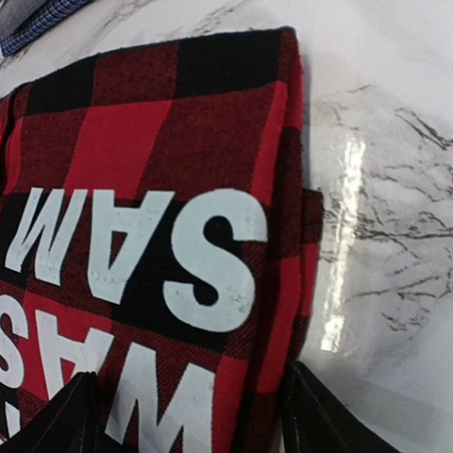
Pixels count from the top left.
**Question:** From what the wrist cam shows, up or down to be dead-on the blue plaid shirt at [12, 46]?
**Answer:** up

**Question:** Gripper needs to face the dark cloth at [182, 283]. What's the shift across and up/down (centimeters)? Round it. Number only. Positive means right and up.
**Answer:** 0, 4

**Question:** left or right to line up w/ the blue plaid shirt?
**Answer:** left

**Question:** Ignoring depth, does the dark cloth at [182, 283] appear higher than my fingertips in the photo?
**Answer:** yes

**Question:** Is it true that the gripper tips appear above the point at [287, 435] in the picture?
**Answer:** yes

